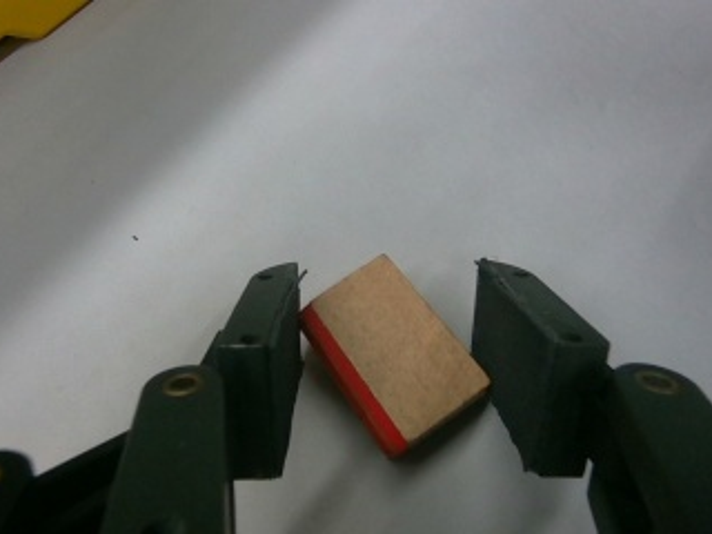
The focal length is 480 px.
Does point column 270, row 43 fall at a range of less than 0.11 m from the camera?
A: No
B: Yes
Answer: A
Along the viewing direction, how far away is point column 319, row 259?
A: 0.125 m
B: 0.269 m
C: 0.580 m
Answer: A
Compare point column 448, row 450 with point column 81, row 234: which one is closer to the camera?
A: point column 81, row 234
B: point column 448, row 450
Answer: B
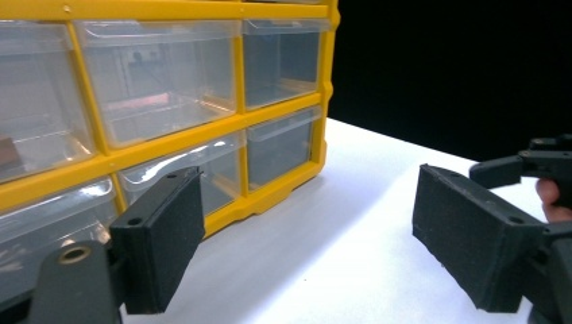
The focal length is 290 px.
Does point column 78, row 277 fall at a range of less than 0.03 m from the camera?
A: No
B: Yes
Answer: A
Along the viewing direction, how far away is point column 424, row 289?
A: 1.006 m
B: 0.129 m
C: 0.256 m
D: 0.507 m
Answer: C
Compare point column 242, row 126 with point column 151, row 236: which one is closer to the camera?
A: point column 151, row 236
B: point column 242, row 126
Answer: A
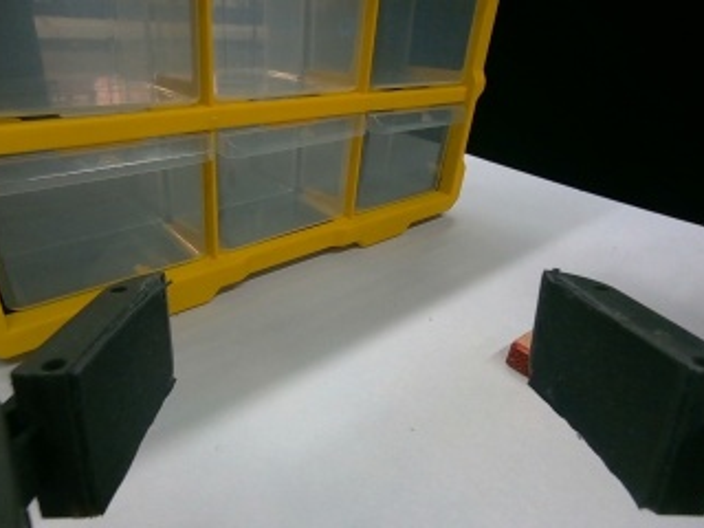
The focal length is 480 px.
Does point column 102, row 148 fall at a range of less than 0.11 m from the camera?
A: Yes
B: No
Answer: B
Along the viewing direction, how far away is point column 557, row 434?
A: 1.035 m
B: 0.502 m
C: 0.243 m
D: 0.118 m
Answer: C
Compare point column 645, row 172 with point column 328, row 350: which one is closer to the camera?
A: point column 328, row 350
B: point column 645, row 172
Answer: A
